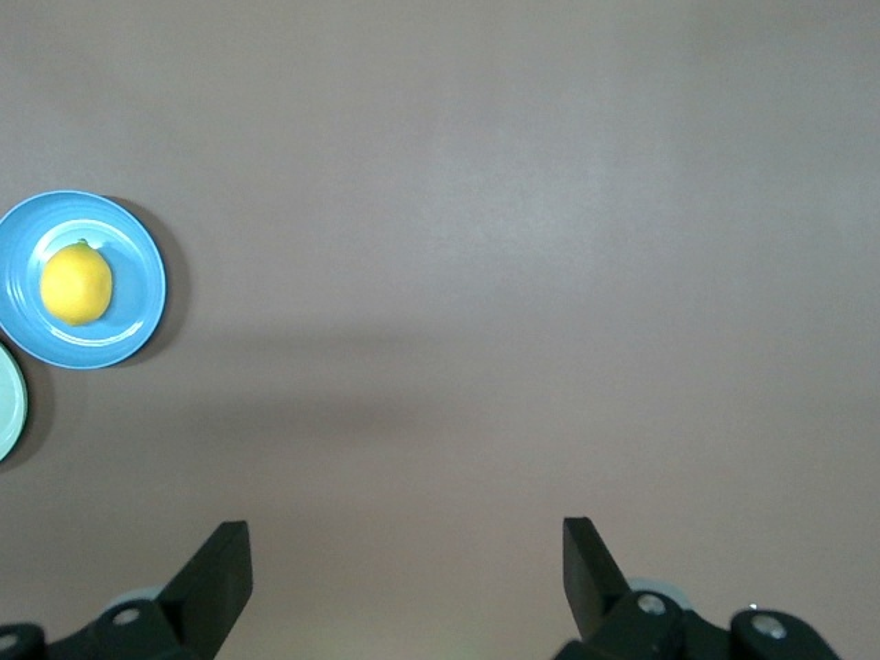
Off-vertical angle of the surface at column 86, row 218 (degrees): 75
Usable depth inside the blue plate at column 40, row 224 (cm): 1.6
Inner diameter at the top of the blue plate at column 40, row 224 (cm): 18.5
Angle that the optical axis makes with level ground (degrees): 83
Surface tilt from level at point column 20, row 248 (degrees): 23
